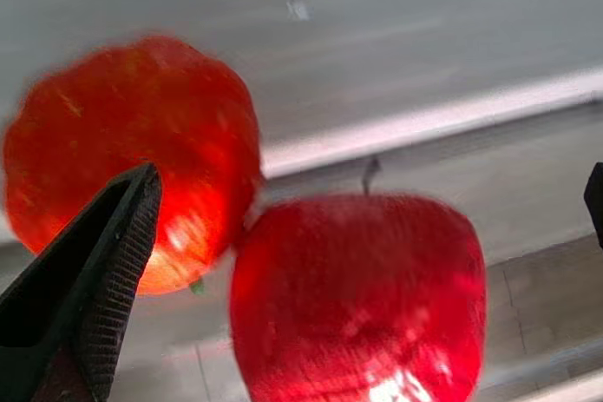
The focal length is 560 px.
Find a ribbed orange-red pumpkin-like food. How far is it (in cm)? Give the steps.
Location: (127, 142)
Edges: (17, 111), (252, 203)
Apparent span = sqrt((252 - 17)**2 + (203 - 111)**2) = 252 px
Real span ~ 7.2 cm
Distance = focal length * real span / apparent span = 560 * 7.2 / 252 = 16.0 cm
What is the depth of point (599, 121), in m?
0.268
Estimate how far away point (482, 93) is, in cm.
25.2
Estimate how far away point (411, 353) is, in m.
0.136
